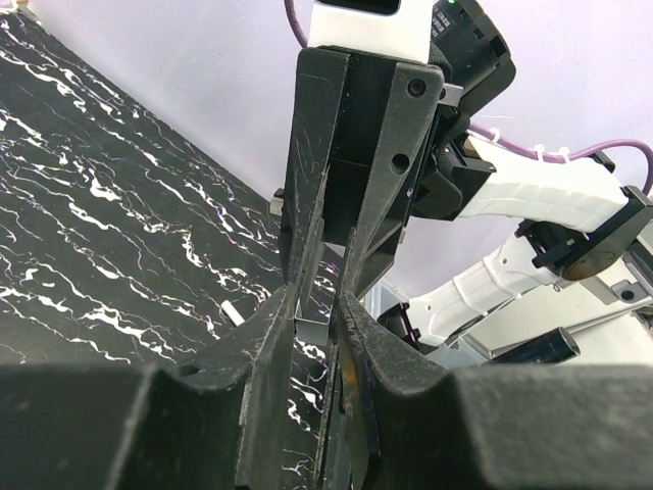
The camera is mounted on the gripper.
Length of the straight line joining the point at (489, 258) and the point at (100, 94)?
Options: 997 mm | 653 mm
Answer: 653 mm
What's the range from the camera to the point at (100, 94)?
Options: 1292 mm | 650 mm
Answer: 650 mm
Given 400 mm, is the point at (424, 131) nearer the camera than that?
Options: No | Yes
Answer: Yes
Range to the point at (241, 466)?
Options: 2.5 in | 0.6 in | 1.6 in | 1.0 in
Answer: 2.5 in
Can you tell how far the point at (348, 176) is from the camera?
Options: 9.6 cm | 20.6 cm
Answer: 20.6 cm
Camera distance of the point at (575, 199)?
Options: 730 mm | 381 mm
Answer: 381 mm
